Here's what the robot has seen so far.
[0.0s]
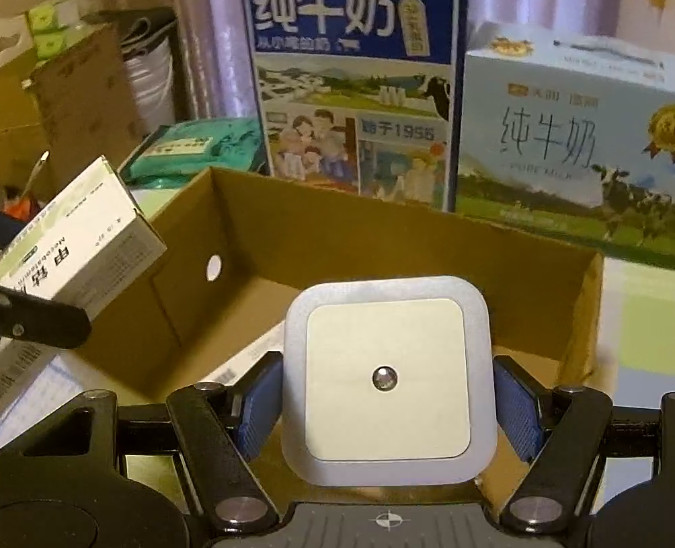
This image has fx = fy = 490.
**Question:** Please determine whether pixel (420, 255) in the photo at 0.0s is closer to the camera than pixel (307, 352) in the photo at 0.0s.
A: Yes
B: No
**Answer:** B

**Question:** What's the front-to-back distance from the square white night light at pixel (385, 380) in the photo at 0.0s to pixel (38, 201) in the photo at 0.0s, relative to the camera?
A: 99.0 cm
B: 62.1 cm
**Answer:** A

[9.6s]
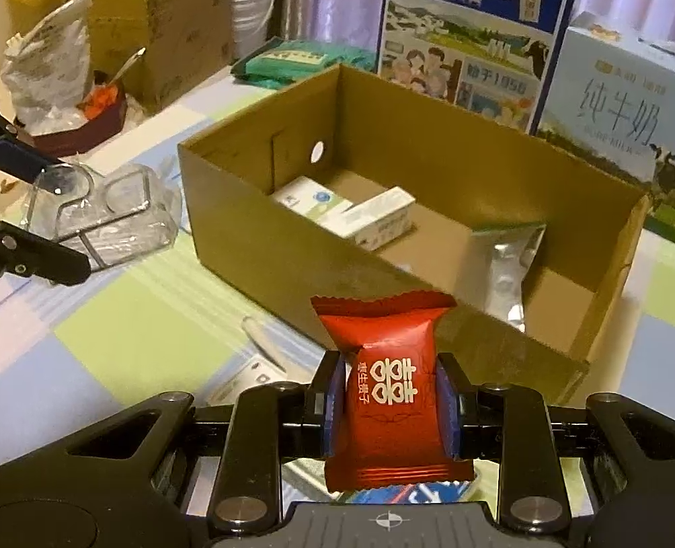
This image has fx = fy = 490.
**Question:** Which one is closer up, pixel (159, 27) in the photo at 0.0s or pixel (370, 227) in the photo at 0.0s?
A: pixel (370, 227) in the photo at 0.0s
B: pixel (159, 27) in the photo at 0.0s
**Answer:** A

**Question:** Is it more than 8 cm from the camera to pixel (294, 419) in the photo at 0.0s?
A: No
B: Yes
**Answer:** B

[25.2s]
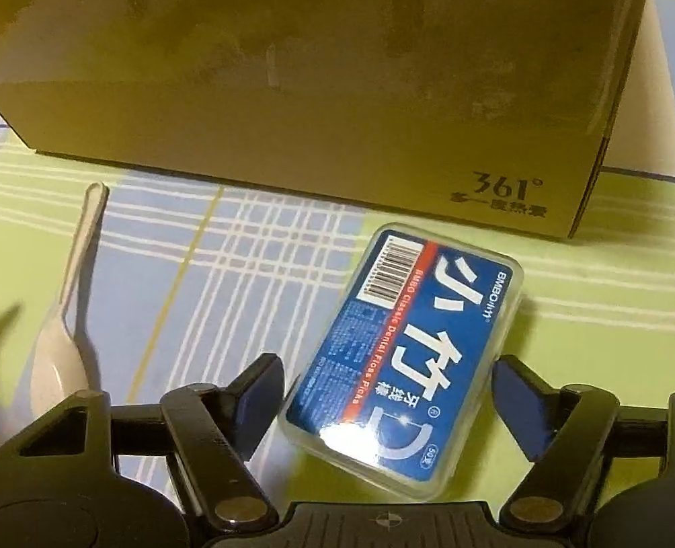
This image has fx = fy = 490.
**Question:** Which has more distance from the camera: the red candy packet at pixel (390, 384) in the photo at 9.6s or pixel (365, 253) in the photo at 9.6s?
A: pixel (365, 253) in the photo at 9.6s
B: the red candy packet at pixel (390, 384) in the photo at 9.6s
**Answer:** A

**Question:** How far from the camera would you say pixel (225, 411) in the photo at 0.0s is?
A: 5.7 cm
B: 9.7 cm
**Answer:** B

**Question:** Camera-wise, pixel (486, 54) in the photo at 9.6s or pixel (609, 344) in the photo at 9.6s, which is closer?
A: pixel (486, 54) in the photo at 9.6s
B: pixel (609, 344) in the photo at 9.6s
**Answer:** B

